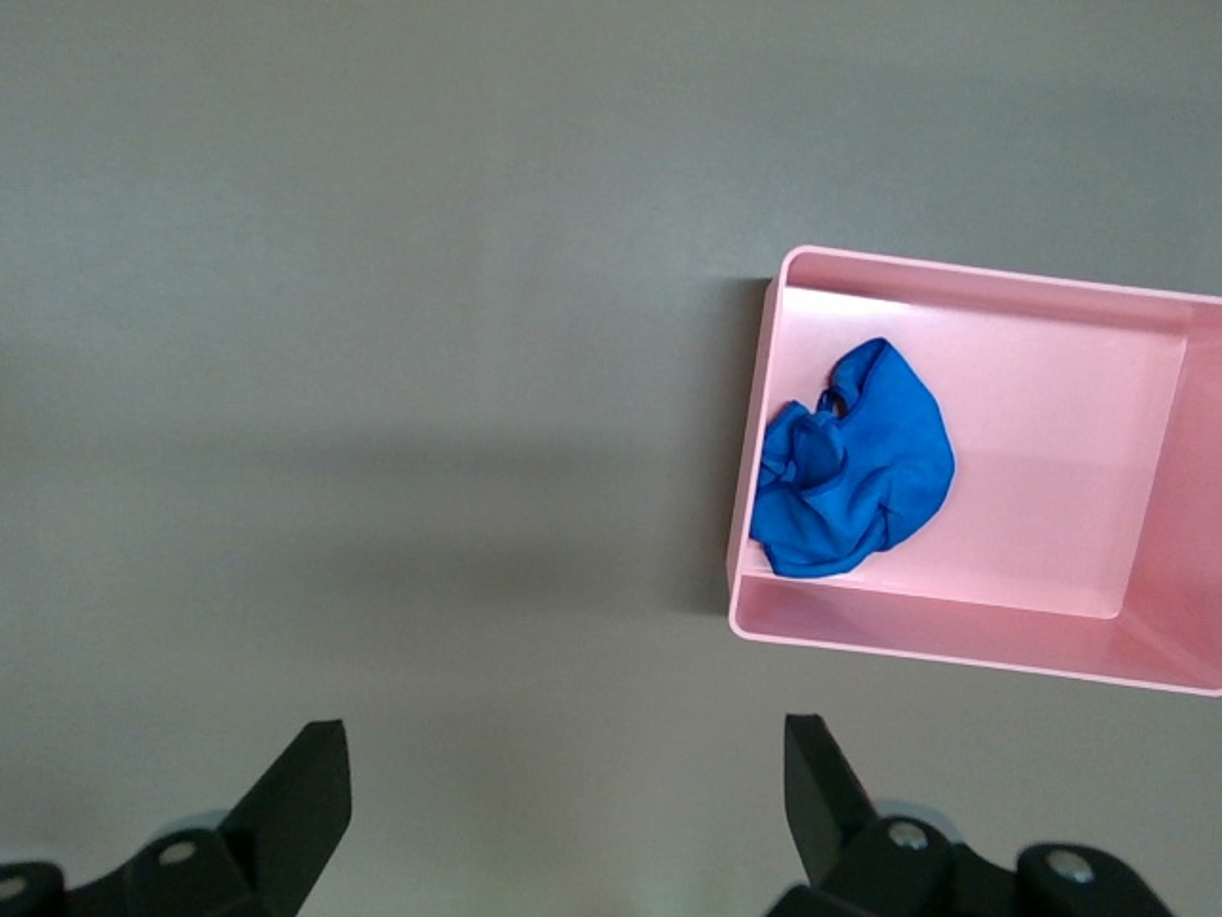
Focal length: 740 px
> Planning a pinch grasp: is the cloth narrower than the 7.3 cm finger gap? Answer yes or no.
No.
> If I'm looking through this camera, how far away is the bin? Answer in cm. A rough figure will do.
54
